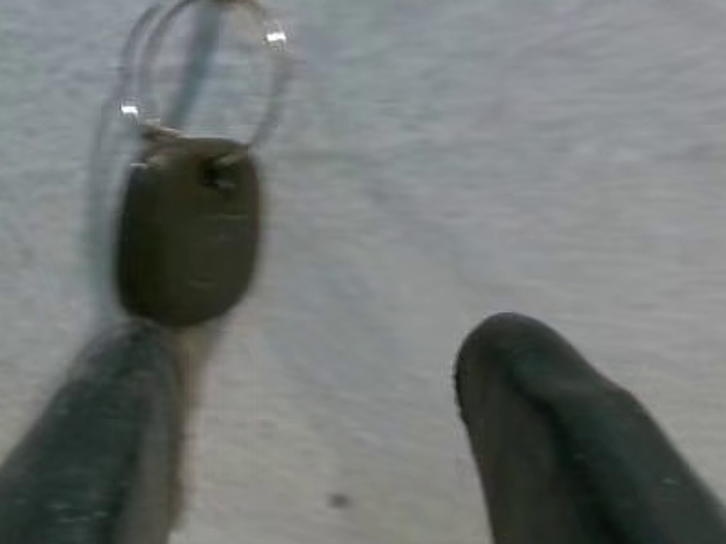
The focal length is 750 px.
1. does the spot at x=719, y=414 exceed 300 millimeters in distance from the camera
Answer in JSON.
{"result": false}
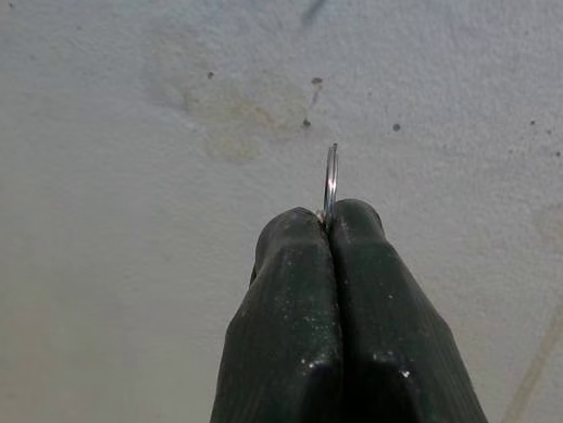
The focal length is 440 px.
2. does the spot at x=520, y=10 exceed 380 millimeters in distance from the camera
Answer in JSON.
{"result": false}
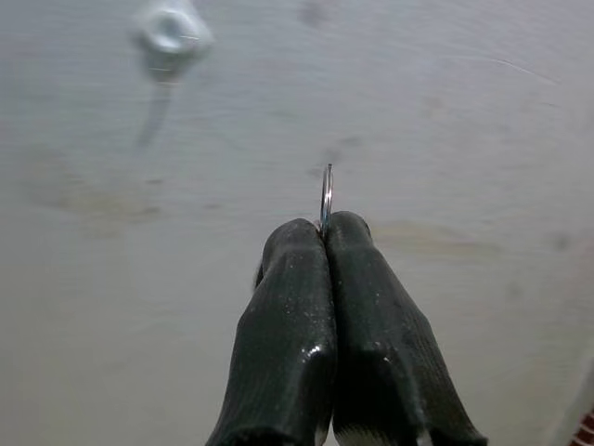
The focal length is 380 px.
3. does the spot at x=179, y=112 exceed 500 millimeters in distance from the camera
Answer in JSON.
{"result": false}
